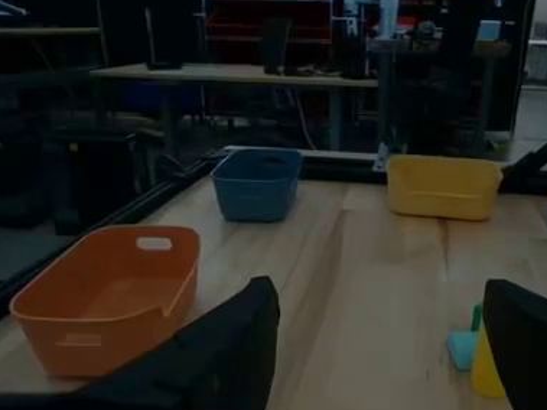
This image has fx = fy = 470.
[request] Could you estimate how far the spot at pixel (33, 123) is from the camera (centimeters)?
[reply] The spot at pixel (33, 123) appears at a camera distance of 293 centimetres.
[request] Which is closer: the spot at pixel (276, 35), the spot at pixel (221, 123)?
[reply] Checking the spot at pixel (276, 35) against the spot at pixel (221, 123), the one with less depth is the spot at pixel (276, 35).
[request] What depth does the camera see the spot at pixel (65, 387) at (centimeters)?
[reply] The estimated depth of the spot at pixel (65, 387) from the camera is 35 centimetres.
